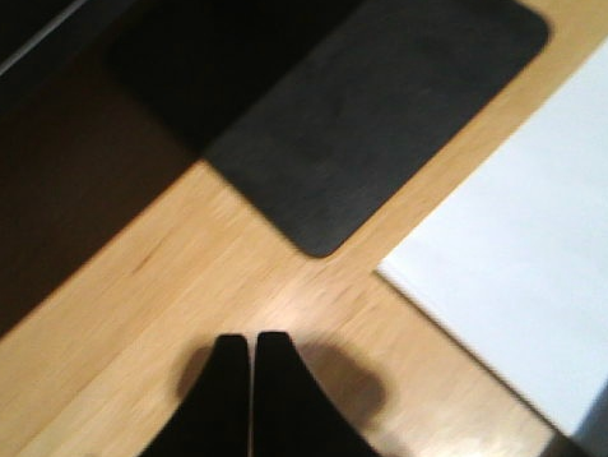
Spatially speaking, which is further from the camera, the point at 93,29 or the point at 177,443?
the point at 93,29

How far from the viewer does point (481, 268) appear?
0.934ft

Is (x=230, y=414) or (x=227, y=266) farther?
(x=227, y=266)

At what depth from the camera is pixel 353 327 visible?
29.5cm

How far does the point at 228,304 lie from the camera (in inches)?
12.13

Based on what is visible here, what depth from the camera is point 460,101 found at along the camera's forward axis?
31.9 centimetres

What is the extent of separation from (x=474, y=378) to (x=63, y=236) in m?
0.220

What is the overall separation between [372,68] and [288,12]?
6.2 centimetres

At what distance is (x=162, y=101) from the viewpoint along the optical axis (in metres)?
0.352

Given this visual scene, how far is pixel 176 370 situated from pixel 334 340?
78 millimetres

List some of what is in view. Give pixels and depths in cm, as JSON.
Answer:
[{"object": "paper", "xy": [571, 249], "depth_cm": 28.3}]

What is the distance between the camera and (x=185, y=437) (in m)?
0.080

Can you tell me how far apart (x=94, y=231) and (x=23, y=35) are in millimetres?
161

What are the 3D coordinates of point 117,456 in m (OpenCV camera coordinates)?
(-0.087, 0.107, 0.293)

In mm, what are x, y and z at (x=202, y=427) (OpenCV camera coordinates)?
(-13, 26, 83)

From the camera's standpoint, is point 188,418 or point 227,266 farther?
point 227,266

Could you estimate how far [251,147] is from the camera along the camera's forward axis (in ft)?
1.093

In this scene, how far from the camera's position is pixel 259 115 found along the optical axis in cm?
33.9
